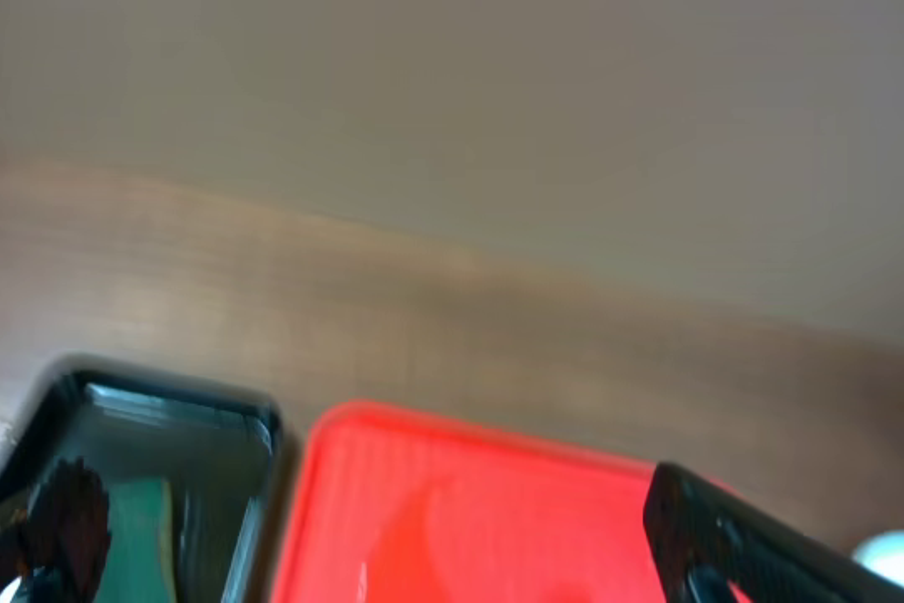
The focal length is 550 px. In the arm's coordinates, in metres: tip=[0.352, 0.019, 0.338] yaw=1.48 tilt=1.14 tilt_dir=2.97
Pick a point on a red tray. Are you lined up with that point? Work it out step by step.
Red tray: pixel (454, 511)
Going straight down, the gripper lands: below the image
Gap right in the image ≈ 0.129 m
Gap up in the image ≈ 0.112 m
Image right, in the arm's axes = (cos(yaw), sin(yaw)) = (cos(1.48), sin(1.48)) = (0.091, 0.996)
Image up, in the arm's axes = (-sin(yaw), cos(yaw)) = (-0.996, 0.091)
Move = gap right * image right + gap up * image up = 0.129 * (0.091, 0.996) + 0.112 * (-0.996, 0.091) = (-0.100, 0.139) m
Goal = tip + move = (0.352, 0.019) + (-0.100, 0.139) = (0.252, 0.158) m
Distance to move = sqrt((-0.100)^2 + 0.139^2) = 0.171 m
Lined up (within 0.02 m)? 0.171 >= 0.02, so no
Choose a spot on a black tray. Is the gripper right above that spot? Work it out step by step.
Black tray: pixel (186, 429)
Going straight down, the gripper lands: below the image
Gap right in the image ≈ -0.096 m
Gap up in the image ≈ 0.163 m
Image right, in the arm's axes = (cos(yaw), sin(yaw)) = (cos(1.48), sin(1.48)) = (0.091, 0.996)
Image up, in the arm's axes = (-sin(yaw), cos(yaw)) = (-0.996, 0.091)
Move = gap right * image right + gap up * image up = -0.096 * (0.091, 0.996) + 0.163 * (-0.996, 0.091) = (-0.171, -0.081) m
Goal = tip + move = (0.352, 0.019) + (-0.171, -0.081) = (0.181, -0.062) m
Distance to move = sqrt((-0.171)^2 + (-0.081)^2) = 0.189 m
Lined up (within 0.02 m)? 0.189 >= 0.02, so no
